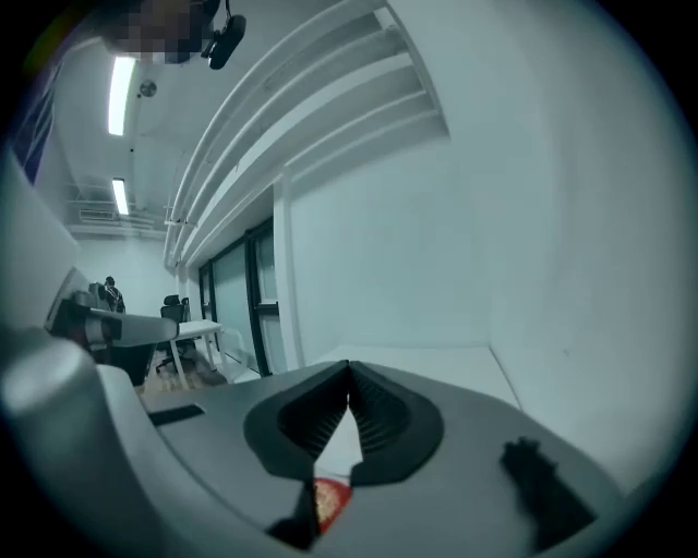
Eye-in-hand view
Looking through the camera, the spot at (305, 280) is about 89.4 cm away.
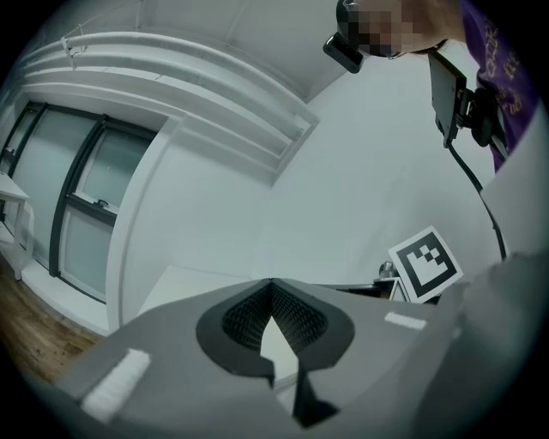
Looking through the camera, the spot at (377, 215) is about 38.9 cm away.
